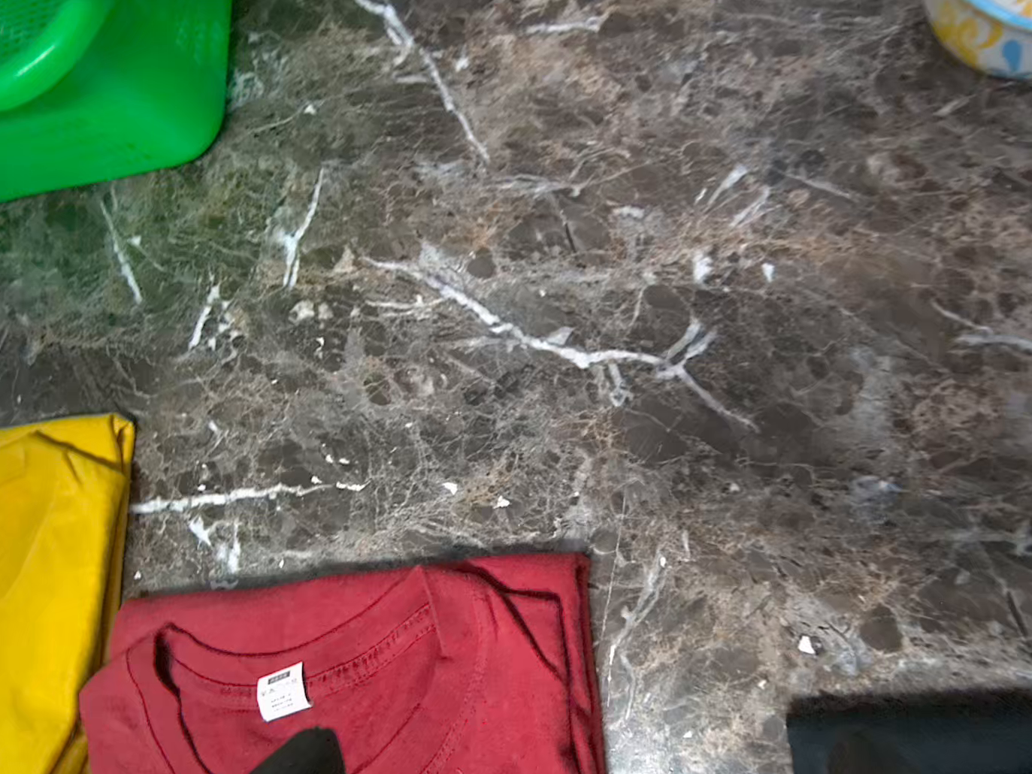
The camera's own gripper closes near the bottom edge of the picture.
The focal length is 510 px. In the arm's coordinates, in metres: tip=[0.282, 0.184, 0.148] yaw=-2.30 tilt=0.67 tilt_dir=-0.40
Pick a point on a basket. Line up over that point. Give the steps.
Basket: at (20, 95)
Going straight down, the gripper lands at: (657, 632)
Error right in the picture ≈ -0.282 m
Error up in the picture ≈ 0.230 m
Picture right, in the arm's axes = (cos(yaw), sin(yaw)) = (cos(-2.30), sin(-2.30)) = (-0.666, -0.746)
Picture up, in the arm's axes = (-sin(yaw), cos(yaw)) = (0.746, -0.666)
Move = error right × picture right + error up × picture up = -0.282 × (-0.666, -0.746) + 0.230 × (0.746, -0.666) = (0.359, 0.057) m
Goal = tip + move = (0.282, 0.184) + (0.359, 0.057) = (0.641, 0.241) m
Length of the move = √(0.359² + 0.057²) = 0.363 m
Lined up before the move (within 0.02 m)? 0.363 ≥ 0.02, so no
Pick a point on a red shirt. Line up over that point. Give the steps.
Red shirt: at (446, 659)
Going straight down, the gripper lands at: (657, 632)
Error right in the picture ≈ -0.095 m
Error up in the picture ≈ -0.012 m
Picture right, in the arm's axes = (cos(yaw), sin(yaw)) = (cos(-2.30), sin(-2.30)) = (-0.666, -0.746)
Picture up, in the arm's axes = (-sin(yaw), cos(yaw)) = (0.746, -0.666)
Move = error right × picture right + error up × picture up = -0.095 × (-0.666, -0.746) + (-0.012) × (0.746, -0.666) = (0.054, 0.079) m
Goal = tip + move = (0.282, 0.184) + (0.054, 0.079) = (0.336, 0.263) m
Length of the move = √(0.054² + 0.079²) = 0.096 m
Lined up before the move (within 0.02 m)? 0.096 ≥ 0.02, so no
